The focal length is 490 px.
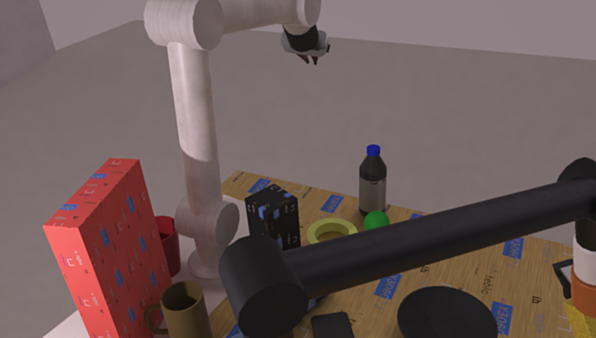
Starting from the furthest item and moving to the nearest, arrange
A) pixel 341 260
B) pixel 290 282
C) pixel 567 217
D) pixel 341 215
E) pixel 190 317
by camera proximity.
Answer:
1. pixel 341 215
2. pixel 190 317
3. pixel 567 217
4. pixel 341 260
5. pixel 290 282

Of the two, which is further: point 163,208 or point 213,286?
point 163,208

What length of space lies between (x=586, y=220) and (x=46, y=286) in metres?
2.418

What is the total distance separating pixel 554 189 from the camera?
1.635ft

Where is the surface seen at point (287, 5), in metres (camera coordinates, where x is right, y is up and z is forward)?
(-0.020, 0.314, 0.946)

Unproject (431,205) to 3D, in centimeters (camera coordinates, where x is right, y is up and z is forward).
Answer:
(74.3, -20.1, 271.5)

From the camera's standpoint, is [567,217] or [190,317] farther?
[190,317]

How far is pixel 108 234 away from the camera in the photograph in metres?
0.720

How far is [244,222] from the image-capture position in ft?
3.773

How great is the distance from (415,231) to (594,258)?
27.8 centimetres

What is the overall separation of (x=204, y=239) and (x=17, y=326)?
5.618 feet

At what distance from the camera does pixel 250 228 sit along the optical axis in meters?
0.937

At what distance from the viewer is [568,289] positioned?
27.22 inches

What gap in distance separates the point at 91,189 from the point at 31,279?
201.2 cm

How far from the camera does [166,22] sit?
0.749m

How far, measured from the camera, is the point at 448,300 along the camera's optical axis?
889 mm

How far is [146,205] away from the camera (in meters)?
0.830
